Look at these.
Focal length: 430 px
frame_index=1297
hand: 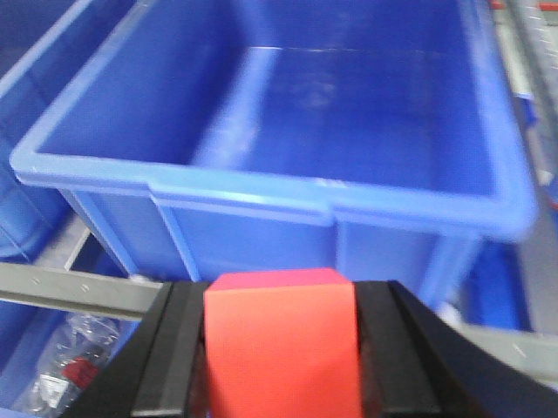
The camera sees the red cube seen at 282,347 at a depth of 95 mm.
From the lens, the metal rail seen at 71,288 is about 470 mm away.
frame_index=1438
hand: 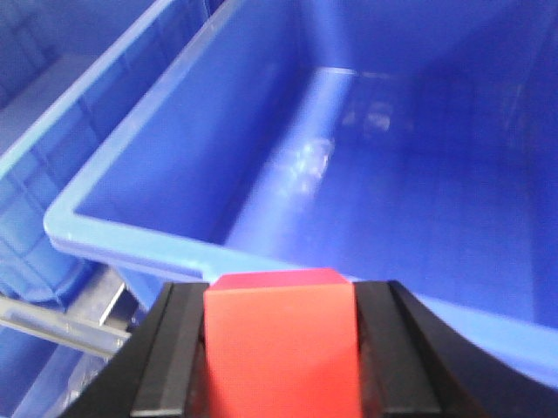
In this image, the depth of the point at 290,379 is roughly 92 mm.
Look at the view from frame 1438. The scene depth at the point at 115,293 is 393 mm.
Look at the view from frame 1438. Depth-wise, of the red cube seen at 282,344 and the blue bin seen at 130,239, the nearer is the red cube.
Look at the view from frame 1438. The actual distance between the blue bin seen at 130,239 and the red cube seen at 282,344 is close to 166 mm.
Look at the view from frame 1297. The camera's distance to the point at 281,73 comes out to 662 mm.
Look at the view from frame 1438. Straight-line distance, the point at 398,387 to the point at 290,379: 26 mm.
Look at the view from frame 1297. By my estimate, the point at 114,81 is 419 mm from the camera.
